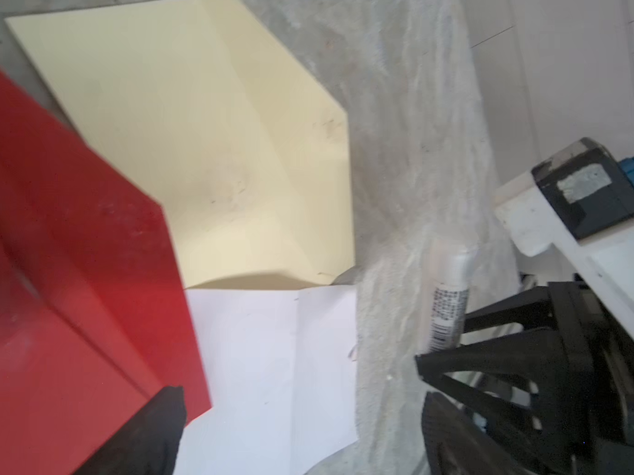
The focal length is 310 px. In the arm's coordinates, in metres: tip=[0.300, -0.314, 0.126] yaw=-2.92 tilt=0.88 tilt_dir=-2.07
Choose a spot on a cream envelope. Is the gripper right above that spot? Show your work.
Cream envelope: pixel (182, 90)
Going straight down, the gripper lands at: (187, 347)
Gap right in the picture ≈ -0.008 m
Gap up in the picture ≈ 0.145 m
Picture right, in the arm's axes = (cos(yaw), sin(yaw)) = (cos(-2.92), sin(-2.92)) = (-0.976, -0.220)
Picture up, in the arm's axes = (-sin(yaw), cos(yaw)) = (0.220, -0.976)
Move = gap right × picture right + gap up × picture up = -0.008 × (-0.976, -0.220) + 0.145 × (0.220, -0.976) = (0.040, -0.140) m
Goal = tip + move = (0.300, -0.314) + (0.040, -0.140) = (0.340, -0.454) m
Length of the move = √(0.040² + (-0.140)²) = 0.146 m
Lined up (within 0.02 m)? 0.146 ≥ 0.02, so no
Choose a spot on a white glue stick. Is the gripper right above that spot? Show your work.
White glue stick: pixel (449, 261)
Going straight down, the gripper lands at: (187, 347)
Gap right in the picture ≈ 0.109 m
Gap up in the picture ≈ 0.043 m
Picture right, in the arm's axes = (cos(yaw), sin(yaw)) = (cos(-2.92), sin(-2.92)) = (-0.976, -0.220)
Picture up, in the arm's axes = (-sin(yaw), cos(yaw)) = (0.220, -0.976)
Move = gap right × picture right + gap up × picture up = 0.109 × (-0.976, -0.220) + 0.043 × (0.220, -0.976) = (-0.097, -0.066) m
Goal = tip + move = (0.300, -0.314) + (-0.097, -0.066) = (0.203, -0.380) m
Length of the move = √((-0.097)² + (-0.066)²) = 0.117 m
Lined up (within 0.02 m)? 0.117 ≥ 0.02, so no
